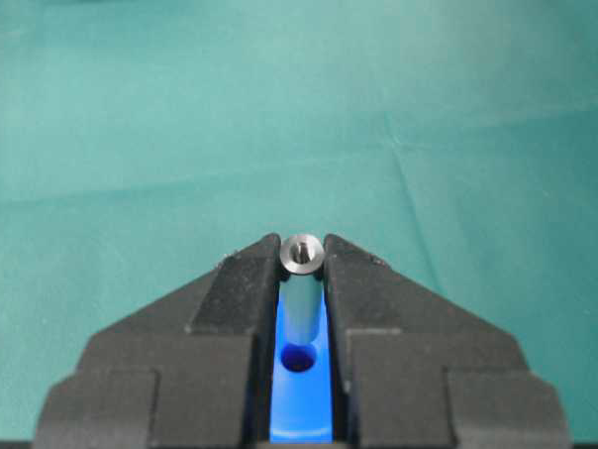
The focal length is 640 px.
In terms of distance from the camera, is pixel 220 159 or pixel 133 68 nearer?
pixel 220 159

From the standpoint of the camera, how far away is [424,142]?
0.353m

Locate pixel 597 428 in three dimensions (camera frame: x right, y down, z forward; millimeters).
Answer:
(122, 83, 261)

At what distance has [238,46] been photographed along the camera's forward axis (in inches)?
15.83

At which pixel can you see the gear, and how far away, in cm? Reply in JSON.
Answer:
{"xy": [303, 404], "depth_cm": 22.6}

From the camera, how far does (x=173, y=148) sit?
14.00 inches

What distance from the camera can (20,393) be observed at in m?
0.277

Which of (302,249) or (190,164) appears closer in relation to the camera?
(302,249)

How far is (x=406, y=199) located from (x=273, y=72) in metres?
0.119

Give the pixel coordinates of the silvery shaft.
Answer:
[303,281]

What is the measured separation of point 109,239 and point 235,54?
14.6cm

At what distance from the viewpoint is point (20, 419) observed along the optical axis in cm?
27.0

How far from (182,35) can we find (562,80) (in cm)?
23.3

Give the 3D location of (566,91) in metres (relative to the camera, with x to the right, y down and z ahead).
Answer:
(0.155, -0.077, 0.373)

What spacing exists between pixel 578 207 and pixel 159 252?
0.694 ft

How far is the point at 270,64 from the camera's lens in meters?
0.392

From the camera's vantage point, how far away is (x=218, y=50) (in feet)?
1.314

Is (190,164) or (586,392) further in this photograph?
(190,164)

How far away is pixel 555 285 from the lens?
300 millimetres
